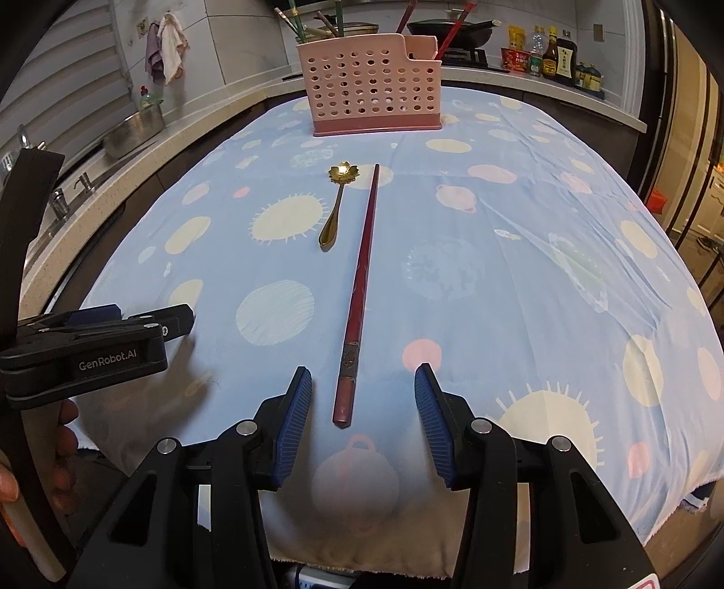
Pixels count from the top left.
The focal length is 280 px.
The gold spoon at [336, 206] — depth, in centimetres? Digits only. 21.7
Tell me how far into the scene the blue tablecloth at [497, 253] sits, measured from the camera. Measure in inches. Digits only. 6.6
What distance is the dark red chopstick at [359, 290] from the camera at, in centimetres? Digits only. 15.8
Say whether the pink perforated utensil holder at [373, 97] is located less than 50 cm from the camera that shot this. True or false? true
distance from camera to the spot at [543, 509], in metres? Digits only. 0.048
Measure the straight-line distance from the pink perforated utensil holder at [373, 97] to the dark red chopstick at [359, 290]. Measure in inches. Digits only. 11.8
